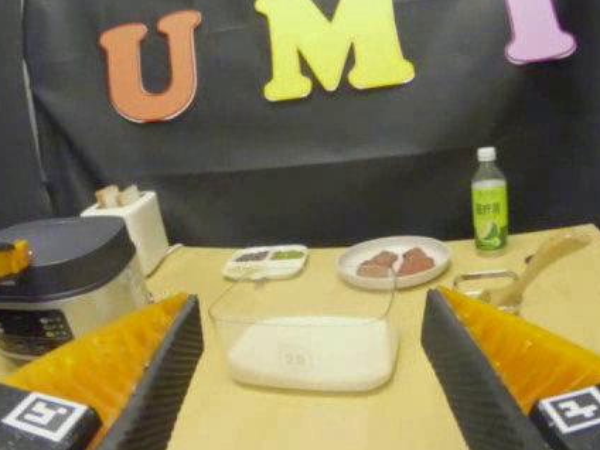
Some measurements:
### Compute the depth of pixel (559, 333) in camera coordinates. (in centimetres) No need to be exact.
About 47 centimetres.

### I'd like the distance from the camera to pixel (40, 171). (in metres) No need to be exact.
The camera is 1.16 metres from pixel (40, 171).

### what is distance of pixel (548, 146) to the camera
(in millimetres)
The camera is 879 millimetres from pixel (548, 146).

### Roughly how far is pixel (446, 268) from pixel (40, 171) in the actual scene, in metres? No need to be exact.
That's roughly 1.10 metres.

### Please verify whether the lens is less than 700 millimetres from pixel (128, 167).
No.

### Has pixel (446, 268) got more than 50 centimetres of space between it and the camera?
Yes.

